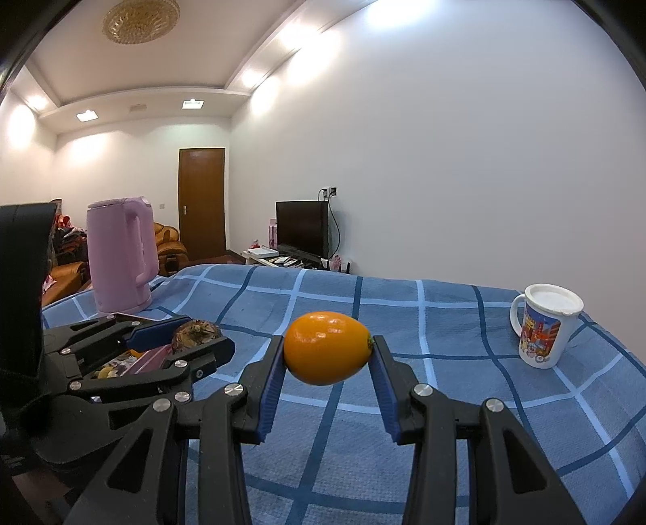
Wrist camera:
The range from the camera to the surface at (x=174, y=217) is 3668 mm.
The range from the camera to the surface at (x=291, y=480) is 138 mm.
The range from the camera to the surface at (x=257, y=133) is 2871 mm.
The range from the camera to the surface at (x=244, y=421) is 65 mm.
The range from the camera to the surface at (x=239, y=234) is 3797 mm.
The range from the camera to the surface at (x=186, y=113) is 3176 mm.
